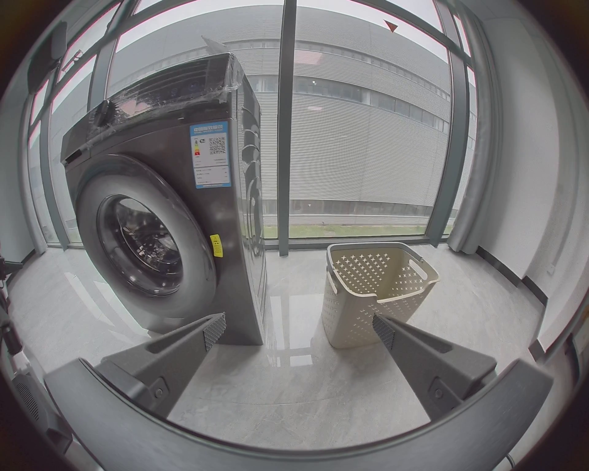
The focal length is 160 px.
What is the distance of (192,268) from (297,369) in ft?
1.64

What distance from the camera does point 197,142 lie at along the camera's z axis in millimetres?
217

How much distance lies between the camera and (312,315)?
27.16 inches

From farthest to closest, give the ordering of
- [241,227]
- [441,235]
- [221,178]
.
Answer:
1. [441,235]
2. [241,227]
3. [221,178]

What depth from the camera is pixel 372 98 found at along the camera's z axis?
75.0 centimetres

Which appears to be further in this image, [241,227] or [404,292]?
[404,292]

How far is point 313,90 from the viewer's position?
28.01 inches

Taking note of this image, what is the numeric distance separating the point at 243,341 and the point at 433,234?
5.876 ft

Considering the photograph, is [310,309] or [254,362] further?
[310,309]

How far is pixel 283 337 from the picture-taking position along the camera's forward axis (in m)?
0.59

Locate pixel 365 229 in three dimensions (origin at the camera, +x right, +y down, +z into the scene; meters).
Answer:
(0.579, -0.036, 1.247)

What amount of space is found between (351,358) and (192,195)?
0.73 meters

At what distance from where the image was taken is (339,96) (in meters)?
0.74

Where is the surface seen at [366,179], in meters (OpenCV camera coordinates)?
(0.494, -0.384, 1.026)

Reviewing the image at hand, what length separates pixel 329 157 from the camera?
931 mm

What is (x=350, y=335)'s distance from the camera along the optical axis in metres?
0.49

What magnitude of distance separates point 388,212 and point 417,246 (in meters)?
0.53

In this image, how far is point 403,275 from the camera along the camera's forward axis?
0.61 m

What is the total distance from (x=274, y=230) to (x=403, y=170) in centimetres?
107.5

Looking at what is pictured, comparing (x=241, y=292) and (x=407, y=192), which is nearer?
(x=241, y=292)

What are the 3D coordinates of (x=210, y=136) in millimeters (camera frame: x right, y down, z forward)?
(-138, -158, 216)

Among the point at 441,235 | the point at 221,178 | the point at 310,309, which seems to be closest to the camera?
the point at 221,178

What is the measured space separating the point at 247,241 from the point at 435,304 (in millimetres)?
1047
